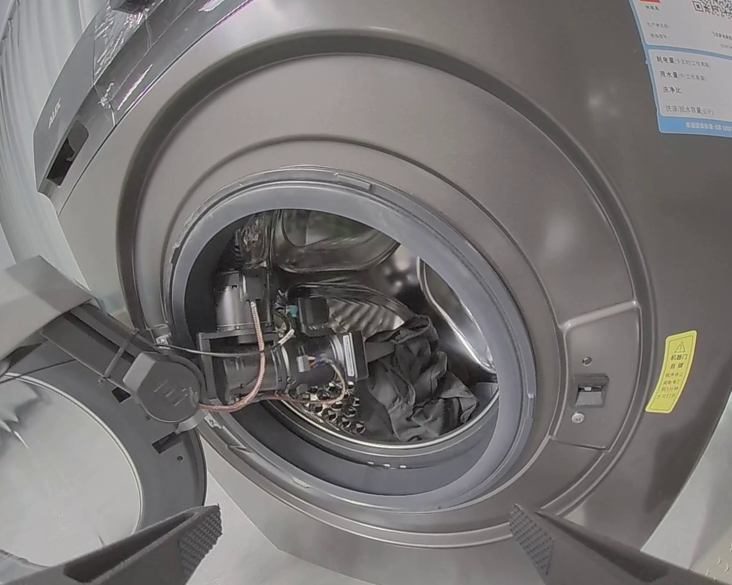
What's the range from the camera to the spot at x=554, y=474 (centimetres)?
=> 18.3 centimetres
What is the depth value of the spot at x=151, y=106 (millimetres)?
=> 170 millimetres
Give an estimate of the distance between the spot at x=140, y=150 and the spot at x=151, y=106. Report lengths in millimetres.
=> 36 millimetres
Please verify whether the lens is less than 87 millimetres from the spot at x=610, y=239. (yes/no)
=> no
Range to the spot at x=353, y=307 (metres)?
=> 0.527 metres
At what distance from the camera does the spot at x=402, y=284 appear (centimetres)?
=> 48.1 centimetres
